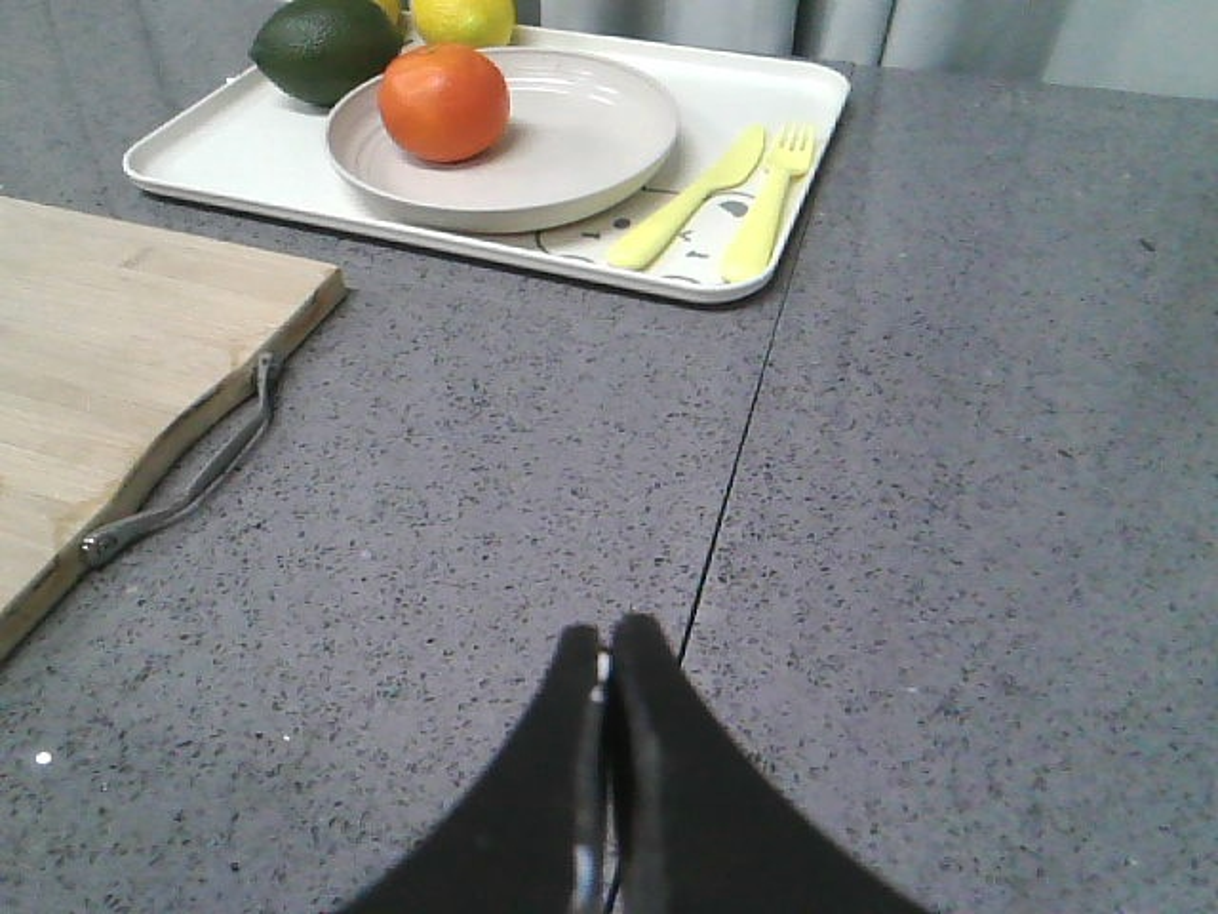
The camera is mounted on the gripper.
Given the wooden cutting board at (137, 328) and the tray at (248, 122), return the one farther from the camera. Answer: tray
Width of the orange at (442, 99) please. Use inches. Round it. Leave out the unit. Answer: 3
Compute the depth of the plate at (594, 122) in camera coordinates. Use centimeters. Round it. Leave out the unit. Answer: 58
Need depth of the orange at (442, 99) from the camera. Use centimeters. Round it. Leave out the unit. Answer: 50
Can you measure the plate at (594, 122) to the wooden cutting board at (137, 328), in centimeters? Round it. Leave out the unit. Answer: 30
